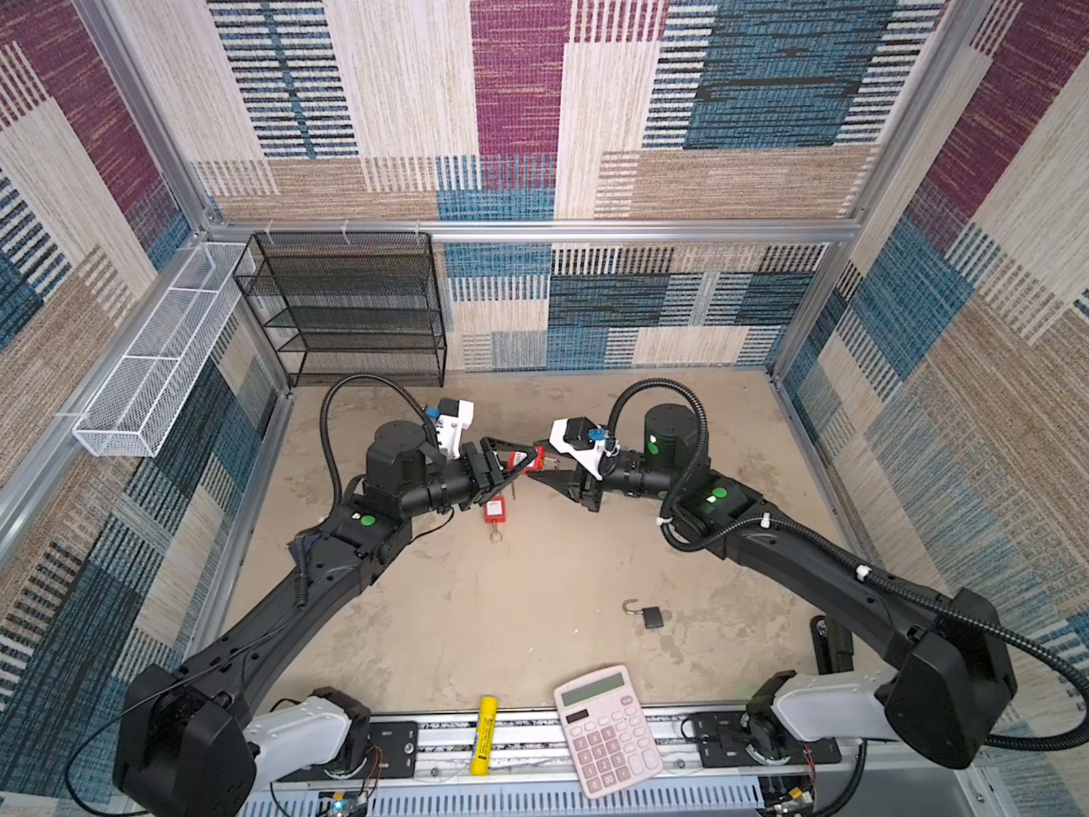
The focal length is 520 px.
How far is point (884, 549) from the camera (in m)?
0.940
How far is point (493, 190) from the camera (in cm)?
93.7
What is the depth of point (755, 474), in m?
1.058
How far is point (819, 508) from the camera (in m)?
1.007
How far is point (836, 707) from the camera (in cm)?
55.3
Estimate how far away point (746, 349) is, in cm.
125.3
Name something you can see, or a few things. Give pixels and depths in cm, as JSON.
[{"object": "small black padlock", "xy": [652, 615], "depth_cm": 85.8}, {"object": "white wire mesh basket", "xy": [136, 409], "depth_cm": 71.8}, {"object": "pink calculator", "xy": [614, 747], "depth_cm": 73.1}, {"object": "black mesh shelf rack", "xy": [318, 296], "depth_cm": 110.5}]
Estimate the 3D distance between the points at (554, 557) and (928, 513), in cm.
61.3
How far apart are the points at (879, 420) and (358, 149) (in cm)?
103.9
